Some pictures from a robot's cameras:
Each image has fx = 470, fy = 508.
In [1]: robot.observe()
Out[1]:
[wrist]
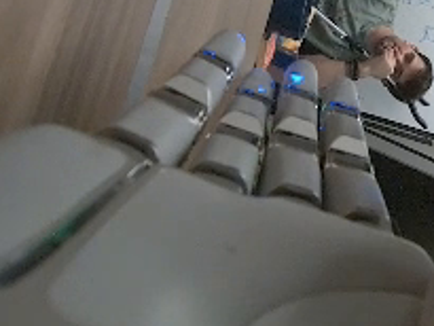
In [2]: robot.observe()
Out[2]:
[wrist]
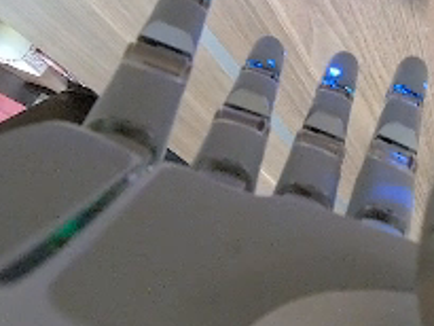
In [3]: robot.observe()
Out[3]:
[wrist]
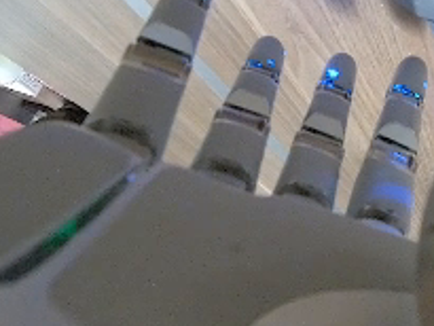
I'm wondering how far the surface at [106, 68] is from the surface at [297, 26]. Close to 10 inches.
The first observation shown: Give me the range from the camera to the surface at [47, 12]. It's roughly 8 inches from the lens.
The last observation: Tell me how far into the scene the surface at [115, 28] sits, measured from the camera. Depth: 14 inches.
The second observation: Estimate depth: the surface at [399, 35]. Estimated at 9 inches.
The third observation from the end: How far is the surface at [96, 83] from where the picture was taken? 9 inches from the camera.
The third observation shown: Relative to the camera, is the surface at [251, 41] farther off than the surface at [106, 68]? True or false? False.
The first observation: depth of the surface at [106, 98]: I'd say 10 inches.
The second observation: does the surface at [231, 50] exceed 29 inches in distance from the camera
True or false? False.
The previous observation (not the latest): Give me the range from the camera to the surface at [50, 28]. 20 inches or so.
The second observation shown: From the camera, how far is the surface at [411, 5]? About 8 inches from the camera.
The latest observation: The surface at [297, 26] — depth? The depth is 10 inches.
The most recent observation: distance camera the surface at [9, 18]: Close to 17 inches.
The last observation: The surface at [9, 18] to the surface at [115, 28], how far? About 5 inches, straight-line.
